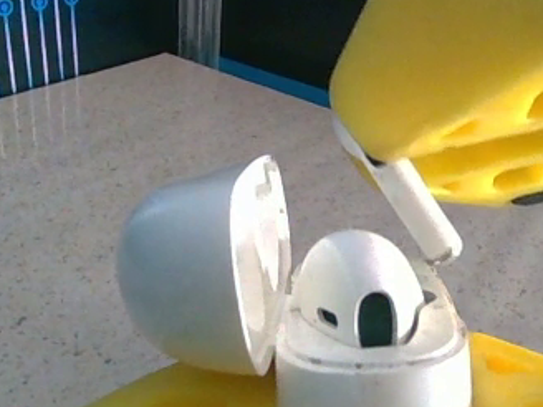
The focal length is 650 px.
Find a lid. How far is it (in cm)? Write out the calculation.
Location: (204, 253)
Endpoints: (204, 176), (204, 368)
Apparent size = 368 - 176 = 192 px
Real size ≈ 1.9 cm
Depth = focal length × real size / apparent size = 650 × 1.9 / 192 = 6.4 cm
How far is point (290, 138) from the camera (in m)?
0.621
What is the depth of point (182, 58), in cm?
78.2
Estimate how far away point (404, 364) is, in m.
0.058
